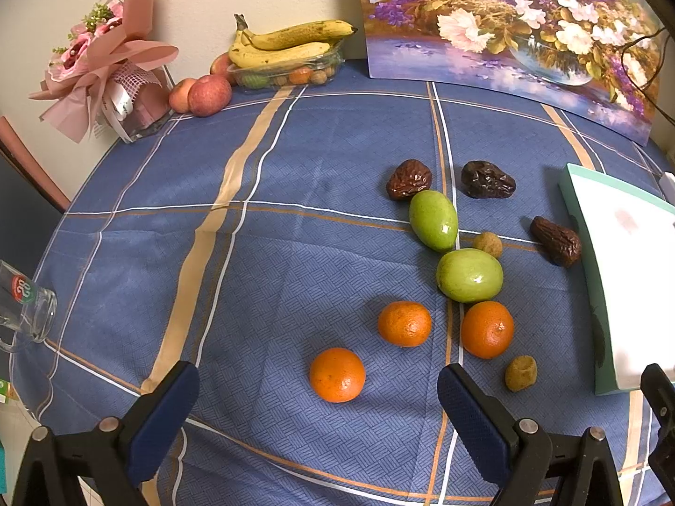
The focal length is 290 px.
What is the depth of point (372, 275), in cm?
21.6
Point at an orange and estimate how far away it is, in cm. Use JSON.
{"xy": [335, 373], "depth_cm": 16.5}
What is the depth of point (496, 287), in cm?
16.9
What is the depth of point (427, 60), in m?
0.311
